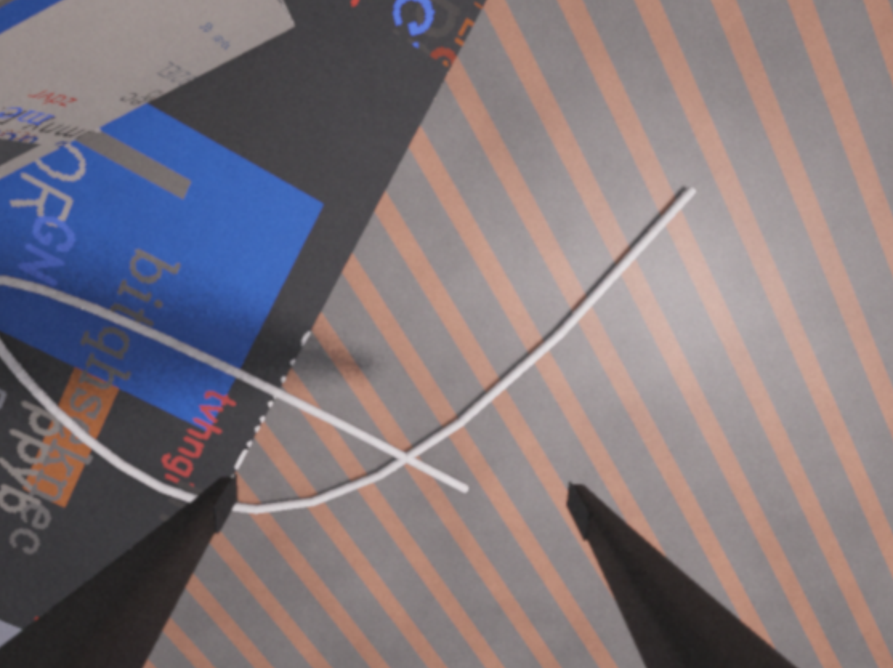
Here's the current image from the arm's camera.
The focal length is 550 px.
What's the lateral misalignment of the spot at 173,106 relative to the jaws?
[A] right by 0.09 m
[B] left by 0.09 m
[B]
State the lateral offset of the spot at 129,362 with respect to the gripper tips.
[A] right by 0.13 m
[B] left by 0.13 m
[B]
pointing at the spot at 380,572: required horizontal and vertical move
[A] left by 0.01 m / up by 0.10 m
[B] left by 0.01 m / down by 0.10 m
[B]
